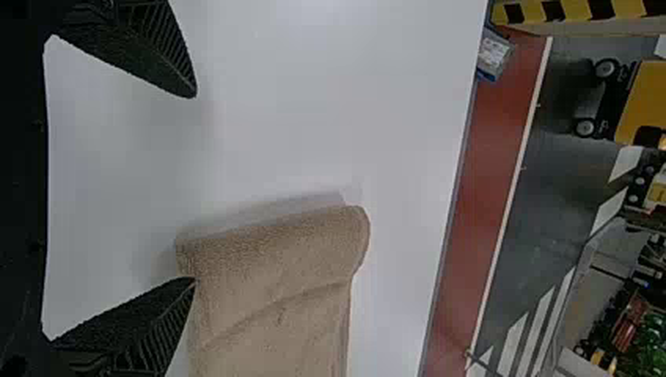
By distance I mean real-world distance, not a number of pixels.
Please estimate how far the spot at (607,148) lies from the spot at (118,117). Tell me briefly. Roughly 230.0 inches in a straight line.
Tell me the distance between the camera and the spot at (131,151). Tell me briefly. It's 8.5 inches away.
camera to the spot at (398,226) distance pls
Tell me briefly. Maybe 17.1 inches.
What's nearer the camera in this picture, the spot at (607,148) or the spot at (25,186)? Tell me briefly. It looks like the spot at (25,186) is nearer.
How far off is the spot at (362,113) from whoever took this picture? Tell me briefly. It's about 13.2 inches away.
